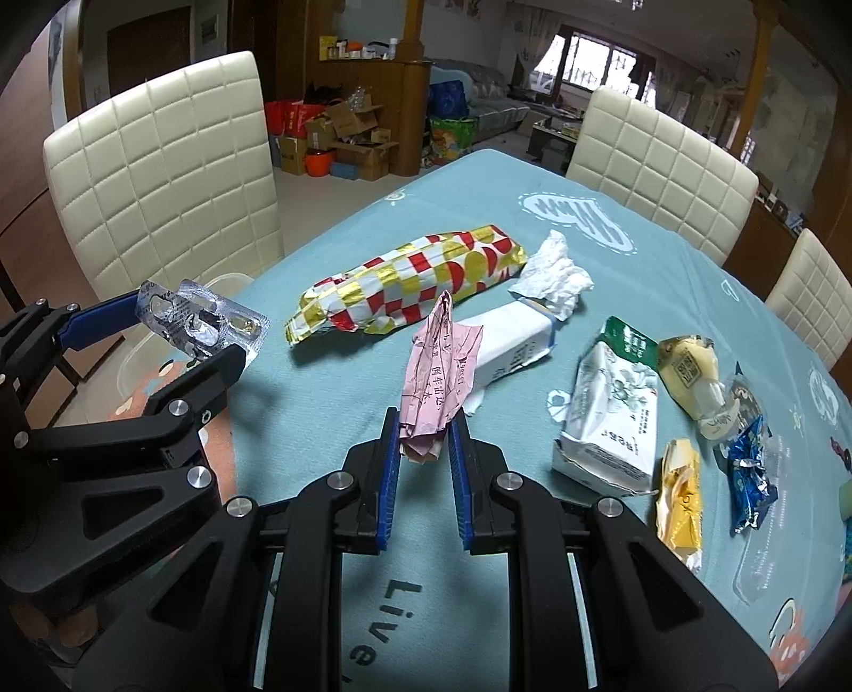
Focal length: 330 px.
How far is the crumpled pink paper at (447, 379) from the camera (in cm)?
12.9
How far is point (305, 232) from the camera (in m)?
1.590
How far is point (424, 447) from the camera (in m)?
0.109
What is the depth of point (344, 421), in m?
0.173
